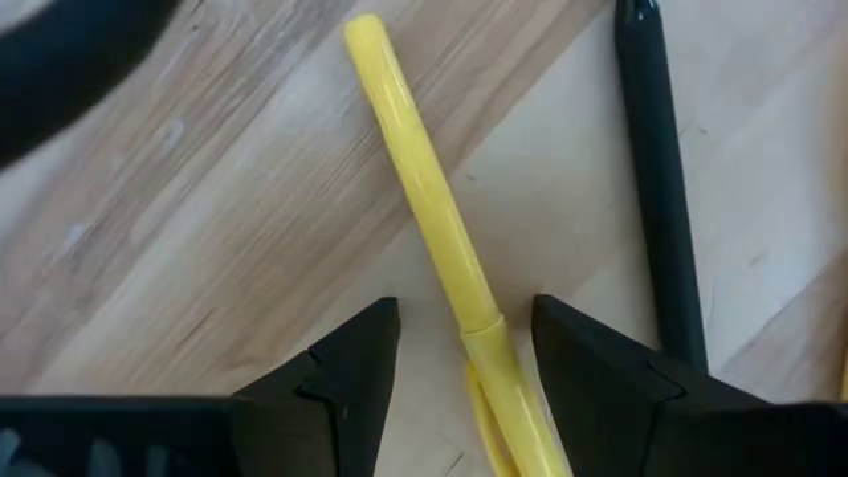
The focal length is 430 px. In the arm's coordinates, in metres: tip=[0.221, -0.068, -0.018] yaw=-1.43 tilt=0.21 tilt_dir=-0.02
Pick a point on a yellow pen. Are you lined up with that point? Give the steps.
Yellow pen: at (437, 225)
Where the gripper would land: (466, 318)
Error right in the picture: about -0.008 m
Error up in the picture: about 0.024 m
Picture right, in the arm's axes = (cos(yaw), sin(yaw)) = (cos(-1.43), sin(-1.43)) = (0.140, -0.990)
Picture up, in the arm's axes = (-sin(yaw), cos(yaw)) = (0.990, 0.140)
Move = error right * picture right + error up * picture up = -0.008 * (0.140, -0.990) + 0.024 * (0.990, 0.140) = (0.023, 0.011) m
Target = tip + move = (0.221, -0.068) + (0.023, 0.011) = (0.244, -0.057) m
Length of the move = sqrt(0.023^2 + 0.011^2) = 0.025 m
Lined up (within 0.02 m)? 0.025 >= 0.02, so no
